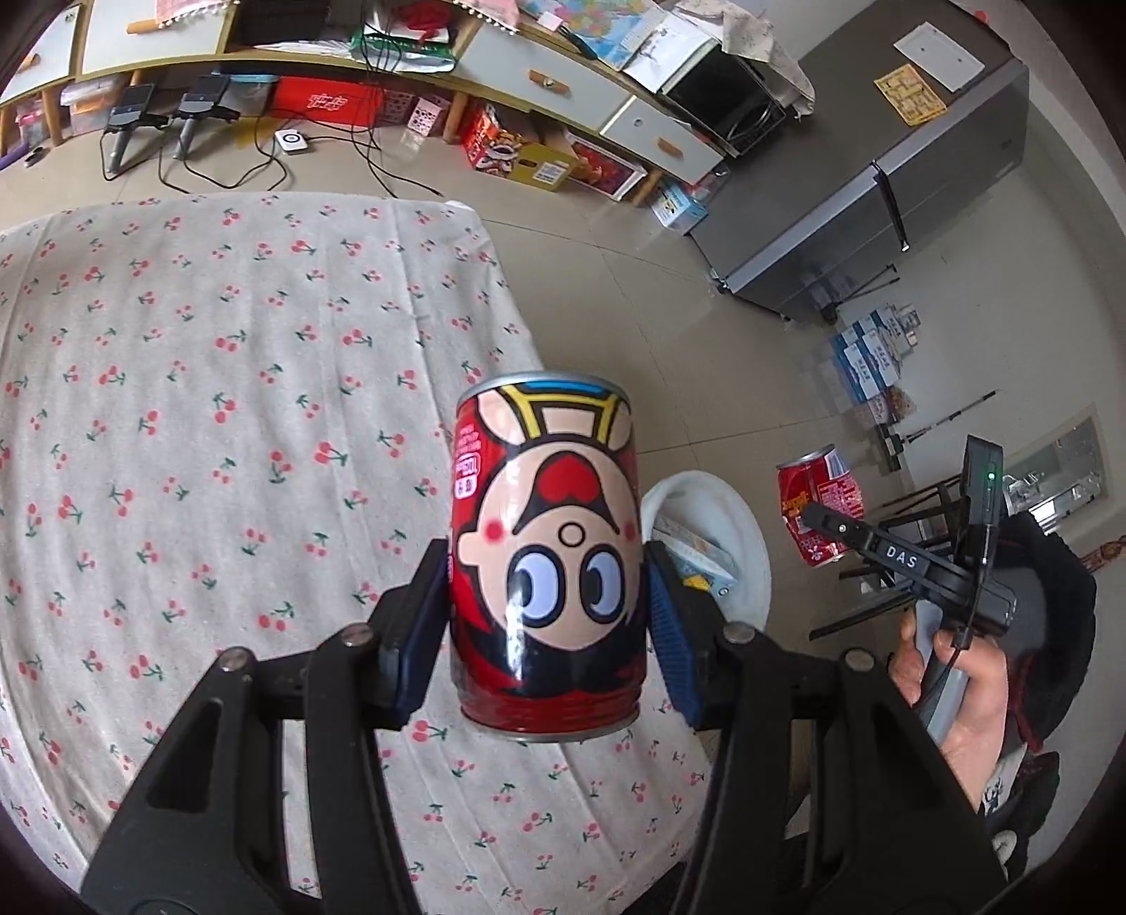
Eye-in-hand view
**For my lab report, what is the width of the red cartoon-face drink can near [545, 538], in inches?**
About 1.7 inches.

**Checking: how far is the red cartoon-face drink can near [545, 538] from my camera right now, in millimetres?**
That's 89 millimetres.

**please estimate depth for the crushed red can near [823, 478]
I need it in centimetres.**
25.6 centimetres from the camera.

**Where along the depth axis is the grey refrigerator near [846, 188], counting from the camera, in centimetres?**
99.2 centimetres, roughly.

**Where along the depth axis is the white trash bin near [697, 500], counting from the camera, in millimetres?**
It's 421 millimetres away.

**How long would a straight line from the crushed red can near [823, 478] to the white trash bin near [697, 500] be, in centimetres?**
Roughly 17.3 centimetres in a straight line.

